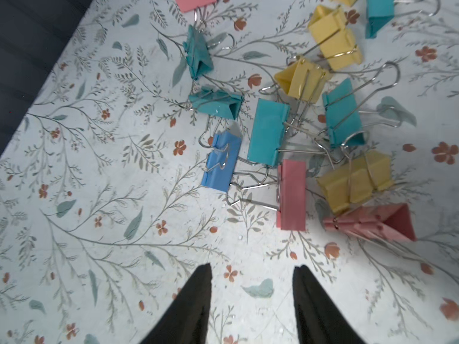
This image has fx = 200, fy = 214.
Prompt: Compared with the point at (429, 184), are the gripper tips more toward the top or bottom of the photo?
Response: Bottom.

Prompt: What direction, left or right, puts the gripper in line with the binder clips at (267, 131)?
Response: Right.

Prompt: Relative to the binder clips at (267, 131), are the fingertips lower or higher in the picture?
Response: Lower.

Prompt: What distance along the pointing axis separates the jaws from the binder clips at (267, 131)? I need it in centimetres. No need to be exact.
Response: 11 cm.

